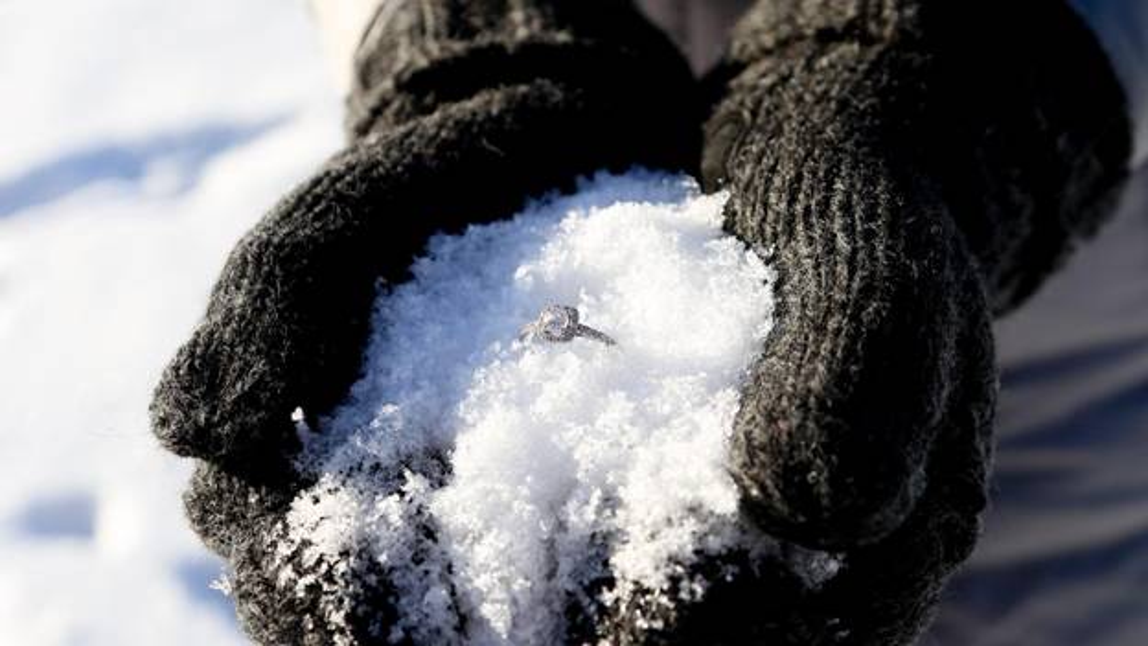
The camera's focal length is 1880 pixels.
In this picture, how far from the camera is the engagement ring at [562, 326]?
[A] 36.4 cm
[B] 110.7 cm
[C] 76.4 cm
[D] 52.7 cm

[A]

